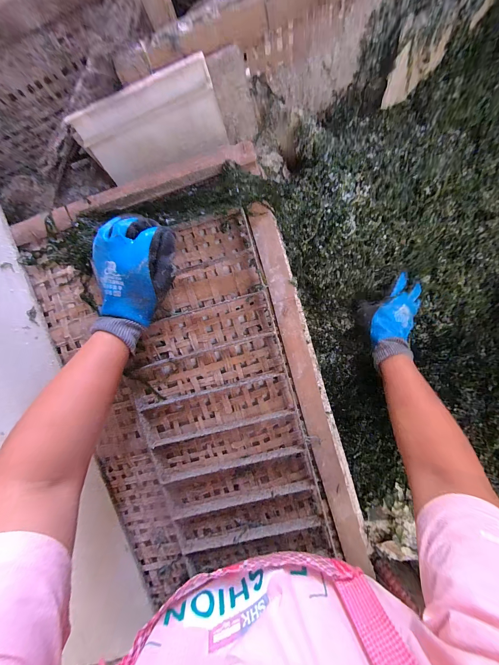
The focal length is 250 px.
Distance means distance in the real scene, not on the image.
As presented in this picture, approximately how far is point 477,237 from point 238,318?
47.2 centimetres

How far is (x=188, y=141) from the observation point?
0.39m

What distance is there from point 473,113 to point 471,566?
24.93 inches

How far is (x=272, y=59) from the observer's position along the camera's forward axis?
0.38 metres

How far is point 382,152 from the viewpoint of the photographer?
1.375ft

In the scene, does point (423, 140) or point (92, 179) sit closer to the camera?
point (423, 140)

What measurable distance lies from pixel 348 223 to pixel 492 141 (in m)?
0.32

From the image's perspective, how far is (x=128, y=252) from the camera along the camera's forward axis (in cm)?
30.3

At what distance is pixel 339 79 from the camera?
16.70 inches

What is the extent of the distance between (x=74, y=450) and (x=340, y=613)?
0.27 meters

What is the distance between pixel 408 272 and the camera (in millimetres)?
451

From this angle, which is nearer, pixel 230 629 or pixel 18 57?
pixel 230 629

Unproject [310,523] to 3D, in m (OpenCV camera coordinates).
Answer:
(0.095, 0.295, 0.386)

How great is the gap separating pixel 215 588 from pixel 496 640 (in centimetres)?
21.8

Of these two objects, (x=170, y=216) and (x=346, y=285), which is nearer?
(x=170, y=216)

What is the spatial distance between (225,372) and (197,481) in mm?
183

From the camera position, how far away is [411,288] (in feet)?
1.45

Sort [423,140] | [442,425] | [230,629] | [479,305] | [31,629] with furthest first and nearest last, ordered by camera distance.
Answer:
[479,305]
[423,140]
[442,425]
[230,629]
[31,629]

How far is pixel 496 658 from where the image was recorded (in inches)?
5.44

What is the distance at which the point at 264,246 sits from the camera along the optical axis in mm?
371

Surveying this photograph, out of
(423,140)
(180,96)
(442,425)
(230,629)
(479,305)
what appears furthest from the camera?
(479,305)

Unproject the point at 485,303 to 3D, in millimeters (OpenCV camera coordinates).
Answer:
(444, -55, 471)

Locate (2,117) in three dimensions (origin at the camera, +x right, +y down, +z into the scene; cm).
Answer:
(-45.3, -39.4, 45.9)
